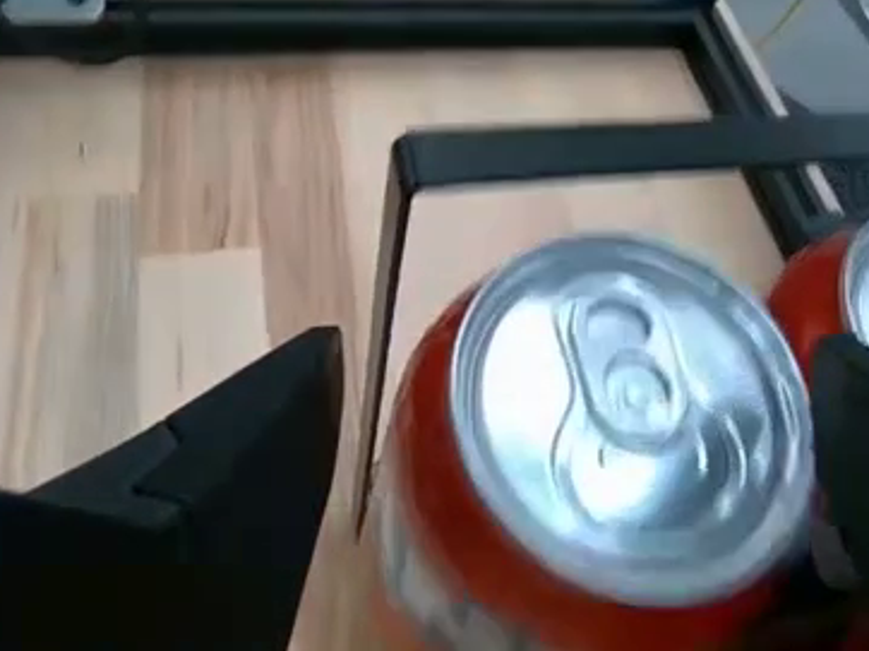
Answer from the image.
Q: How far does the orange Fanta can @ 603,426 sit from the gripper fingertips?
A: approximately 0.3 in
